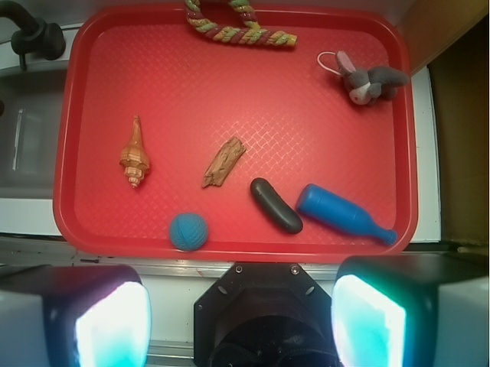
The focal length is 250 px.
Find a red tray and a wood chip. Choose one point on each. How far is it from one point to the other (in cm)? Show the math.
Red tray: at (83, 92), depth ≈ 31.7 cm
Wood chip: at (223, 162), depth ≈ 29.7 cm
Gap across the image ≈ 20.6 cm
Depth gap = 31.7 − 29.7 = 2.0 cm
Distance = √(gap across the image² + depth gap²) = √(20.6² + 2.0²) = 20.7 cm
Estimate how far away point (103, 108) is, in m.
0.316
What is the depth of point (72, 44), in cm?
31.1
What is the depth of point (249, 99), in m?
0.316
